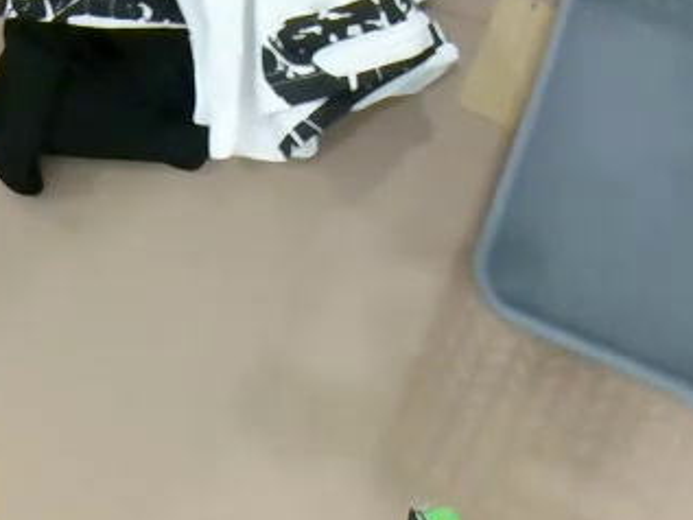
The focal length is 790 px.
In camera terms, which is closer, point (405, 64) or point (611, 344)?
point (405, 64)

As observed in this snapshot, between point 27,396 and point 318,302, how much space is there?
19.5cm

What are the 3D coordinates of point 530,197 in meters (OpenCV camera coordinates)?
(0.104, -0.036, 0.445)

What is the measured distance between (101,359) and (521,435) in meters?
0.25

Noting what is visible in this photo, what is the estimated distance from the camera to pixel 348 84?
38.4 cm

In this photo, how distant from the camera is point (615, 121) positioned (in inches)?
17.42

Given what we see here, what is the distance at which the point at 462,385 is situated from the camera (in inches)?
17.55

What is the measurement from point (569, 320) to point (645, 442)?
8.5cm

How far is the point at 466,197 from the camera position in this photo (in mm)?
452

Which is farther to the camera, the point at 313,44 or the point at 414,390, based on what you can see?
the point at 414,390

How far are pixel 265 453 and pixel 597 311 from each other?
0.21 meters

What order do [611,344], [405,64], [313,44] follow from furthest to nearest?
[611,344], [405,64], [313,44]

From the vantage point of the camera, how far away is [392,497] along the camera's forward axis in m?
0.45

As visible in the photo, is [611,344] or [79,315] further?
[79,315]

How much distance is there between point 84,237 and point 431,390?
0.750ft

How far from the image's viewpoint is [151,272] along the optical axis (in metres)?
0.47

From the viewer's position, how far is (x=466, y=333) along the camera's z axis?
1.469 feet

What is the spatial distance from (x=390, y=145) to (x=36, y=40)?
0.725 feet

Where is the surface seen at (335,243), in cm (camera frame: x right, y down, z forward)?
(-0.6, -0.9, 45.8)

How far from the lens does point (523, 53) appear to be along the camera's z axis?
453mm

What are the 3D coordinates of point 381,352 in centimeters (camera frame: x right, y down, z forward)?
(2.0, 5.2, 45.1)

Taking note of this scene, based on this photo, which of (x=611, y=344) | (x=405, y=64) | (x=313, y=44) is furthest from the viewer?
(x=611, y=344)

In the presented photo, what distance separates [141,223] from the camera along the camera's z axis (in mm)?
470
